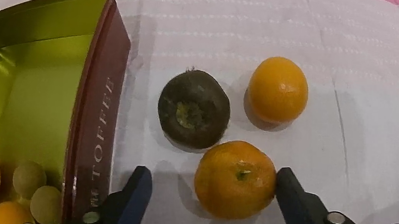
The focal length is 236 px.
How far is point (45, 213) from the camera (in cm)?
10.0
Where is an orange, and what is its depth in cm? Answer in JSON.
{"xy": [277, 89], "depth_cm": 12.1}
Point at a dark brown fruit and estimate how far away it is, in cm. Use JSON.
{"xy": [193, 110], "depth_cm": 12.0}
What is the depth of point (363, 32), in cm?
18.2
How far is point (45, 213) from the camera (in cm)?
10.0
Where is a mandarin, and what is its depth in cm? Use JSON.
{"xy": [235, 180], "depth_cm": 10.1}
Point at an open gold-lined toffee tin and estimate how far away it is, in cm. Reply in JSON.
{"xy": [95, 94], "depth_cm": 11.2}
